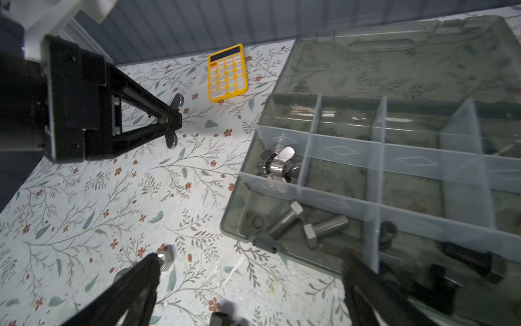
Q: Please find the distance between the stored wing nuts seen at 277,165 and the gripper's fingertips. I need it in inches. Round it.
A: 6 in.
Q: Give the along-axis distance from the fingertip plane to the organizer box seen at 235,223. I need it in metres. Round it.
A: 0.12 m.
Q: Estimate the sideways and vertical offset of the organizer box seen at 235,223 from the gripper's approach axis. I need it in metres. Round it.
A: 0.02 m to the left; 0.09 m down.
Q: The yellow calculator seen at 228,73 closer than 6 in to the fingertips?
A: No.
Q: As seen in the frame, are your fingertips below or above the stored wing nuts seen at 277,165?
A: Below.
